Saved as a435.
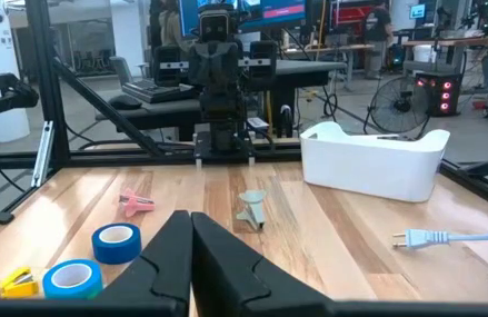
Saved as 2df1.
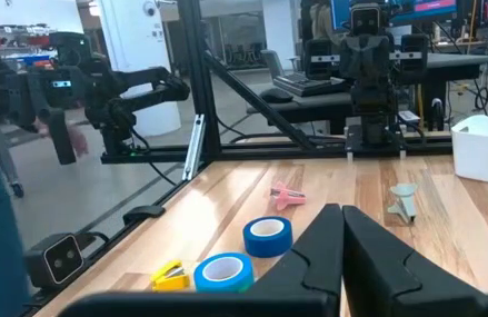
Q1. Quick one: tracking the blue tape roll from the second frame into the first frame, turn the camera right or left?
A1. left

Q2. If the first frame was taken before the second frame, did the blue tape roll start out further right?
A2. no

